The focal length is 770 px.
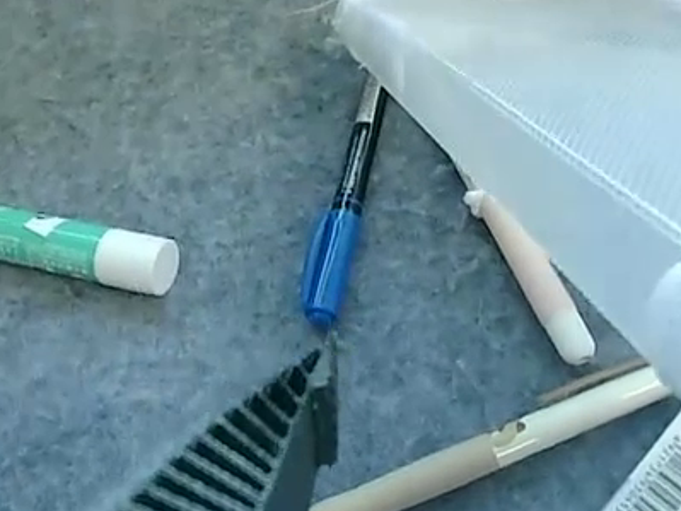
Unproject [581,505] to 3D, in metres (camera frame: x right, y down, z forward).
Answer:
(0.068, 0.070, 0.221)

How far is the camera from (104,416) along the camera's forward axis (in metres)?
0.250

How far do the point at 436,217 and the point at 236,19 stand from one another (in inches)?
5.78

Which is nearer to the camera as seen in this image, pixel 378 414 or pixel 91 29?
pixel 378 414

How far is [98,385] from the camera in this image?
0.841 ft

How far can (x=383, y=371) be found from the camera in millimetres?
248

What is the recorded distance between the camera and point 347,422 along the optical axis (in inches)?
9.47

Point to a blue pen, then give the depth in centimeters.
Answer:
[333,246], 26.7 centimeters

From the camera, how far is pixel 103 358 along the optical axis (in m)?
0.262

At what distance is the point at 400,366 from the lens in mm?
249

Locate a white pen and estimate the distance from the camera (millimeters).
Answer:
(529, 277), 255 millimeters

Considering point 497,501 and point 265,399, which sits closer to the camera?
point 265,399

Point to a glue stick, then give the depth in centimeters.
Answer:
(64, 246), 27.5 centimeters

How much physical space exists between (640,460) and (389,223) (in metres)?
0.113

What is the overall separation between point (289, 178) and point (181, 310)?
0.066 metres

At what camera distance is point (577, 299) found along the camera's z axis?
0.837ft

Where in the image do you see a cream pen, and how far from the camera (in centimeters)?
[495,452], 22.6 centimeters

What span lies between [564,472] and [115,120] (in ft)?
0.730

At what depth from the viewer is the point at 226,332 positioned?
0.859 ft

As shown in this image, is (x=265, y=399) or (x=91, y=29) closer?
(x=265, y=399)

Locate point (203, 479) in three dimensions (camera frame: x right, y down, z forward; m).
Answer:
(-0.017, 0.027, 0.097)
